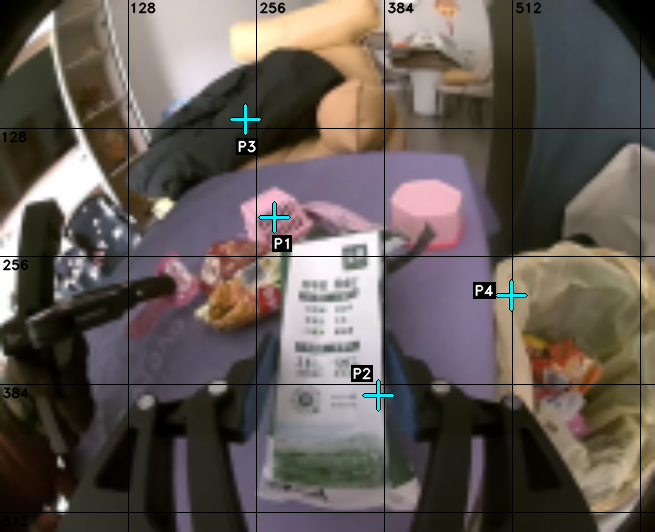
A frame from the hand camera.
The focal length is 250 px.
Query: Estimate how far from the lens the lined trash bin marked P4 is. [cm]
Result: Around 14.7 cm
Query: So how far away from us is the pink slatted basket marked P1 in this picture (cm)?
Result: Around 23.3 cm
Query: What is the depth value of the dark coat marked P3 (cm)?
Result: Around 48.0 cm
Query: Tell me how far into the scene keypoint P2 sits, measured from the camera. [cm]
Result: Around 9.1 cm
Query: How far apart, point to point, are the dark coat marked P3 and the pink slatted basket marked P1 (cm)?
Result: Around 41.4 cm
